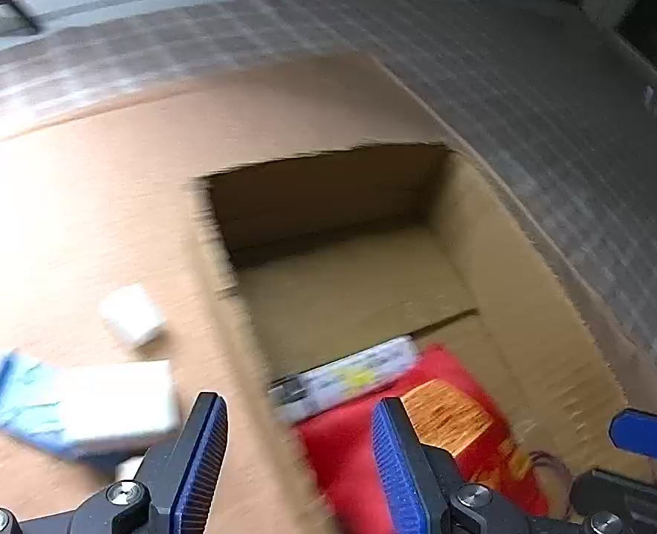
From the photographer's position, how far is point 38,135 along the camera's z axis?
26.4cm

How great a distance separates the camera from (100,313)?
0.213m

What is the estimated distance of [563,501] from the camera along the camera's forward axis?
0.220 m

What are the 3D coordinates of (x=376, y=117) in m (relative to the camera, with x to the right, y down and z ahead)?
(0.042, -0.127, 0.373)

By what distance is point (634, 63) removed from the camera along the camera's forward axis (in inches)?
38.87

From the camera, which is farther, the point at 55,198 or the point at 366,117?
the point at 366,117

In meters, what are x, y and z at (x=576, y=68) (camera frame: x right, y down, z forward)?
(0.453, -0.360, 0.685)

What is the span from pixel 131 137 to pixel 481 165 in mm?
284

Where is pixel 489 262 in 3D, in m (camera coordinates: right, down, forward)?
(0.099, -0.003, 0.268)

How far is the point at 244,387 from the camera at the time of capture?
199 mm

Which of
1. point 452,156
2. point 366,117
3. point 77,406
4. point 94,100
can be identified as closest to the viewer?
point 77,406

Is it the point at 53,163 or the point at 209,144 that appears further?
the point at 209,144

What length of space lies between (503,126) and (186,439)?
0.458 metres

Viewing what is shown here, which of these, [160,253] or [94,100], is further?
[94,100]

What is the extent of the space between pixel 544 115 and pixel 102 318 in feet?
1.729

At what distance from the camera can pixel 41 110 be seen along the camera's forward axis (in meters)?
0.282

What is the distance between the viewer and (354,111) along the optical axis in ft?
1.209

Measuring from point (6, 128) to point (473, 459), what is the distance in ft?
1.180

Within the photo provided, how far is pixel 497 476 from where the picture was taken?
17.1 centimetres

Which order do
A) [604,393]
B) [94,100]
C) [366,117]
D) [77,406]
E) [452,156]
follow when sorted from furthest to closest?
[366,117] → [94,100] → [452,156] → [604,393] → [77,406]

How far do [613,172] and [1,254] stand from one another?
0.624 m

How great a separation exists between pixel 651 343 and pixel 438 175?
0.263m

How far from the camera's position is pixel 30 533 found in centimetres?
5.8
